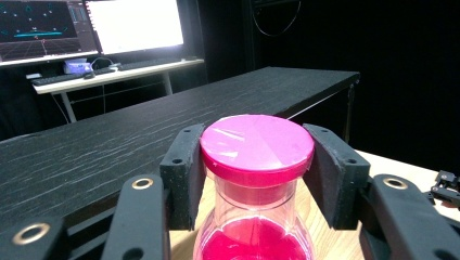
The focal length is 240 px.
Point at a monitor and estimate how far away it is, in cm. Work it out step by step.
Position in the image: (136, 24)
Edge pixels: (93, 28), (179, 17)
Size in the image = √((179 − 93)² + (28 − 17)²) = 87 px
Physical size ≈ 60.7 cm
Depth = focal length × physical size ÷ size in the image = 240 × 60.7 ÷ 87 = 167.4 cm
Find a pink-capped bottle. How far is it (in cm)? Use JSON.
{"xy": [257, 146], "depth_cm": 8.2}
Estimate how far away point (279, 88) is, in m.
0.367
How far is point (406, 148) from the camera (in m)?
1.109
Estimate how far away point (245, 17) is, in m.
1.469
